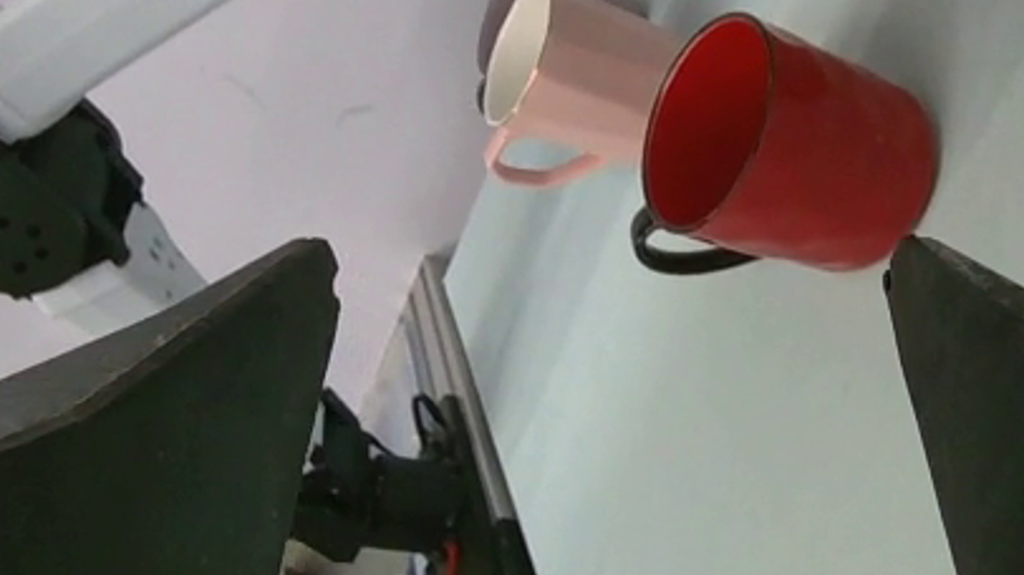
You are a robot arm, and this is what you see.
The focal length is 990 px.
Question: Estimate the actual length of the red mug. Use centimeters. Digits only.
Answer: 11.7

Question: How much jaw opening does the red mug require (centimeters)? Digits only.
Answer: 8.2

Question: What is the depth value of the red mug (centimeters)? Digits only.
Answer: 34.6

